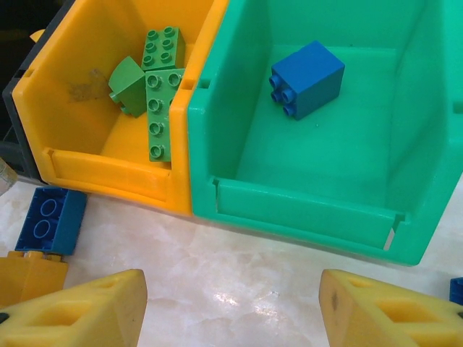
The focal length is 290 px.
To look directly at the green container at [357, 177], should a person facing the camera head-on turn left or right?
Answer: Left.
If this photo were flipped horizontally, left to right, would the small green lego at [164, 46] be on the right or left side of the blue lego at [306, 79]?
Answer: Right.
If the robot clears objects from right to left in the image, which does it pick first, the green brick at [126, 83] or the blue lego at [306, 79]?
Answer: The blue lego.
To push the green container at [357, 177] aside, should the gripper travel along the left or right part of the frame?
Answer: Right.
